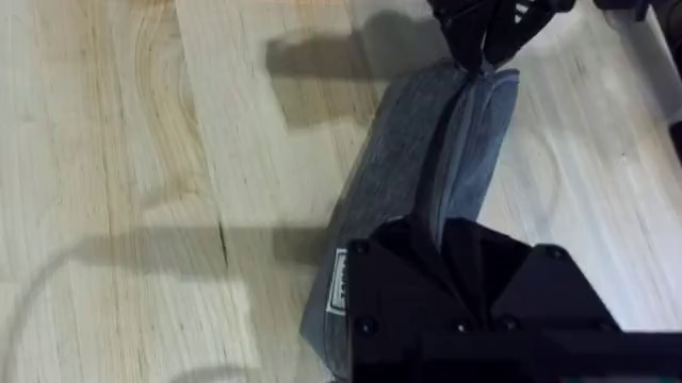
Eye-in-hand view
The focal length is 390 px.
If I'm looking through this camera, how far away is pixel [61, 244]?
About 9.4 inches
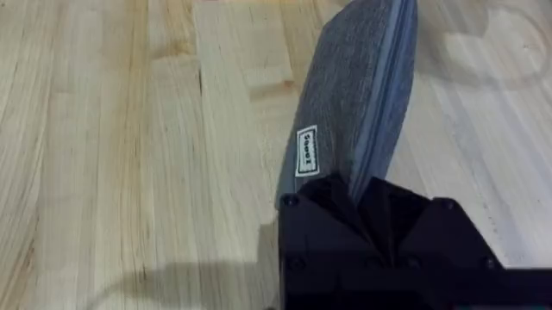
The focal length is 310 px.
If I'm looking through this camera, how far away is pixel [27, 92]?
About 11.4 inches
